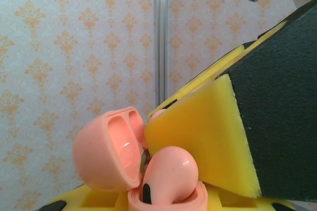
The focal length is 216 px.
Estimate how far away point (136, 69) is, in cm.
73.8
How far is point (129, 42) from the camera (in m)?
0.693
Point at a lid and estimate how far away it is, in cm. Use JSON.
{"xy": [105, 155], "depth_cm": 5.4}
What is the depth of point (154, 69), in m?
0.809
